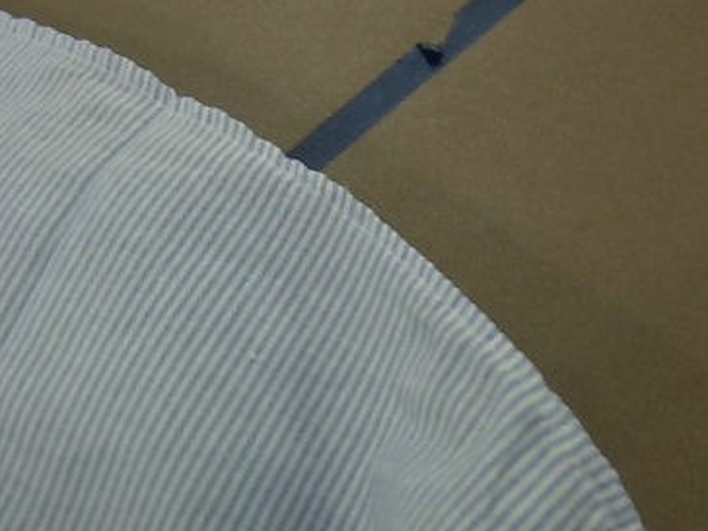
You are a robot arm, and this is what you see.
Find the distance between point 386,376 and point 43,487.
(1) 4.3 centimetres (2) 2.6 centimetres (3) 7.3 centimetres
(3) 7.3 centimetres
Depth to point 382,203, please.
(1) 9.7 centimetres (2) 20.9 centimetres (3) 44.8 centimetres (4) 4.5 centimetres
(2) 20.9 centimetres
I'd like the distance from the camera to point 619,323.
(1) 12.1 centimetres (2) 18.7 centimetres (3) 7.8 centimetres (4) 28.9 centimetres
(2) 18.7 centimetres
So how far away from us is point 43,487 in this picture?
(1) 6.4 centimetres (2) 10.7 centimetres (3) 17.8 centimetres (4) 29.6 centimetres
(3) 17.8 centimetres
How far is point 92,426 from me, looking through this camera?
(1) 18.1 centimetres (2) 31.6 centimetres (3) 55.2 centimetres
(1) 18.1 centimetres
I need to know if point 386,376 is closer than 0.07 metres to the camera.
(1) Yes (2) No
(2) No
